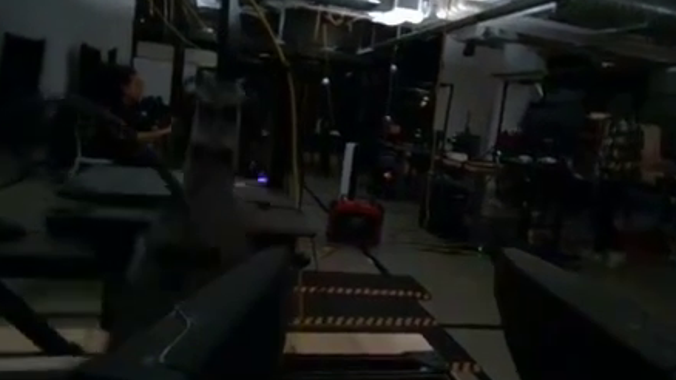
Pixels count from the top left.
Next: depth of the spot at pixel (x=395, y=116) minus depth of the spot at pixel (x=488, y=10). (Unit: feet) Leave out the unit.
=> 2.3
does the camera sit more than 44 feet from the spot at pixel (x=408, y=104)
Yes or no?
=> No
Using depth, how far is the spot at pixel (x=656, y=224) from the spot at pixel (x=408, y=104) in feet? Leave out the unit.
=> 9.1
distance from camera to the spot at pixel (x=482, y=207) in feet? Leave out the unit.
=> 15.9
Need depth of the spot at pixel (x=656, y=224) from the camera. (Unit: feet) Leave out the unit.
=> 16.0
